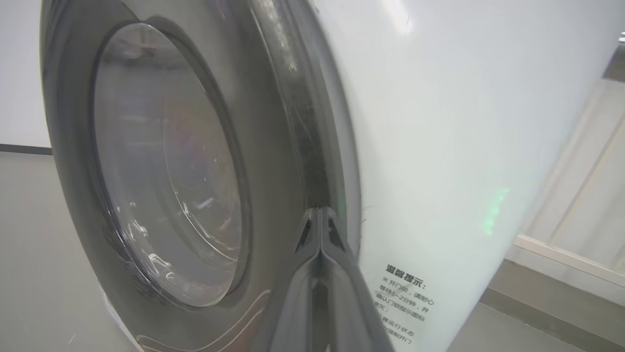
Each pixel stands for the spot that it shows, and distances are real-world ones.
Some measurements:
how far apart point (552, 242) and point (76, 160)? Around 113.9 cm, point to point.
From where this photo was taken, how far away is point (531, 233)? Roughly 71.9 cm from the viewpoint.
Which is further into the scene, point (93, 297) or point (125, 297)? My answer is point (93, 297).
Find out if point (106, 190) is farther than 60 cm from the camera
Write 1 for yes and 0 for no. 0
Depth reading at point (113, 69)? Maybe 21.7 cm.
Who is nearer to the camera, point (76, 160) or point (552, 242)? Point (76, 160), by the look of it.
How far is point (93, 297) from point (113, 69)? Close to 64.2 cm.
